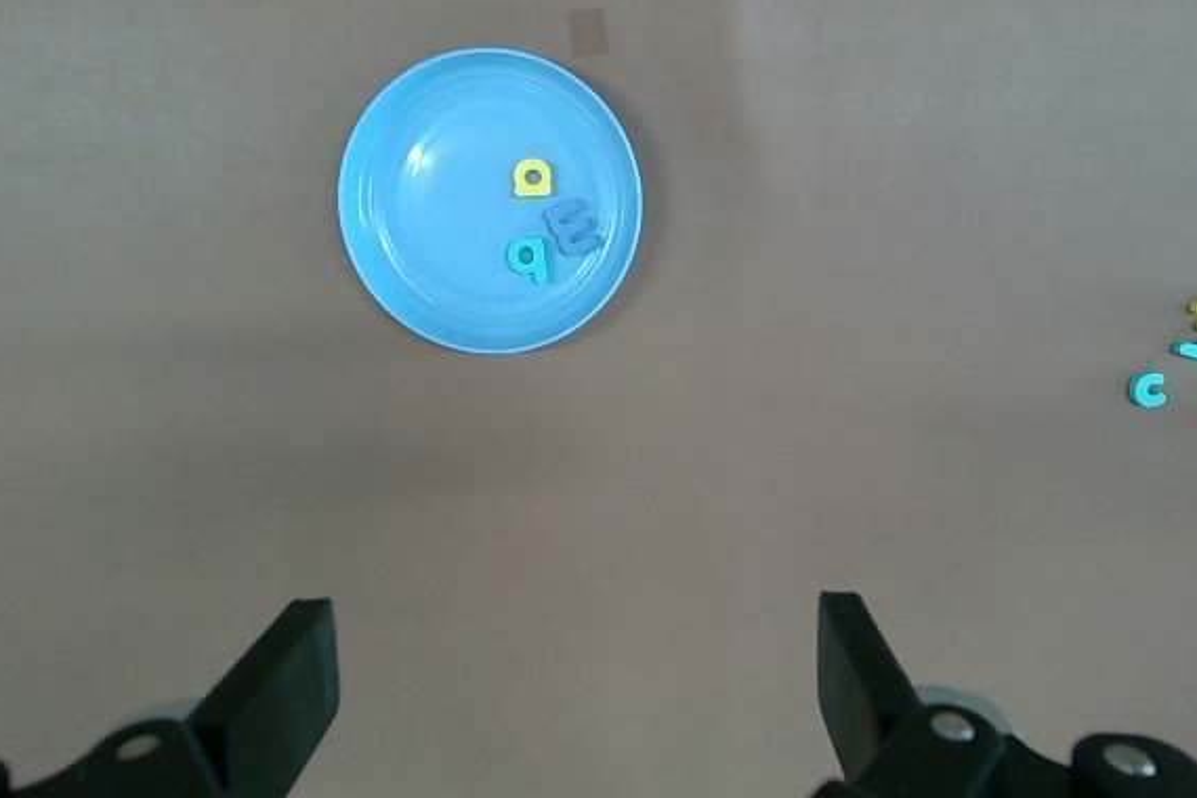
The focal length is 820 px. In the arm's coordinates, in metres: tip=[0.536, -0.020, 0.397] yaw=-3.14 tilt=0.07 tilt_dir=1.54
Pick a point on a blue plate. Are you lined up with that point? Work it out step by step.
Blue plate: at (492, 263)
Going straight down, the gripper lands at: (619, 299)
Error right in the picture ≈ -0.085 m
Error up in the picture ≈ 0.027 m
Picture right, in the arm's axes = (cos(yaw), sin(yaw)) = (cos(-3.14), sin(-3.14)) = (-1.000, -0.002)
Picture up, in the arm's axes = (-sin(yaw), cos(yaw)) = (0.002, -1.000)
Move = error right × picture right + error up × picture up = -0.085 × (-1.000, -0.002) + 0.027 × (0.002, -1.000) = (0.085, -0.027) m
New position = tip + move = (0.536, -0.020) + (0.085, -0.027) = (0.621, -0.047) m
Length of the move = √(0.085² + (-0.027)²) = 0.089 m
Lined up (within 0.02 m)? 0.089 ≥ 0.02, so no
